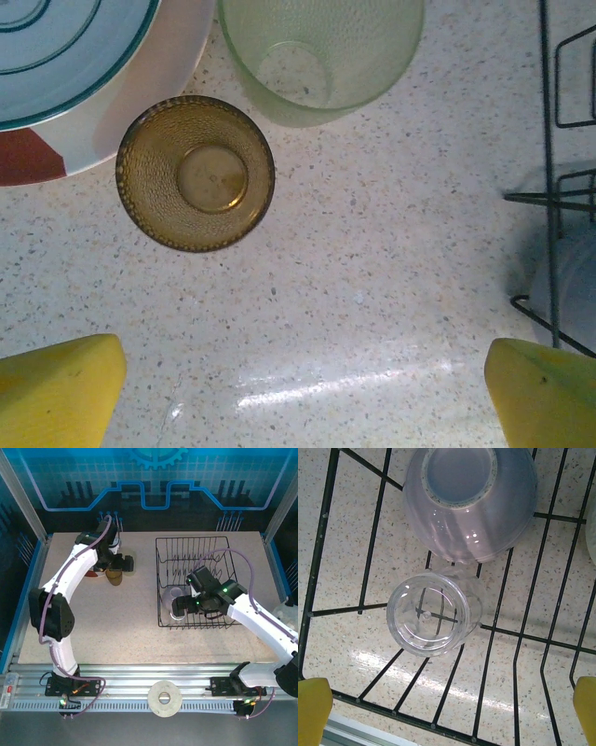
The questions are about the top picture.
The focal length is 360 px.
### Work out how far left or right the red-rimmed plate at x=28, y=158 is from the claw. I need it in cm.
About 15.9 cm left.

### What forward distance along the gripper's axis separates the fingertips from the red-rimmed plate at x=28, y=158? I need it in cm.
13.0 cm forward.

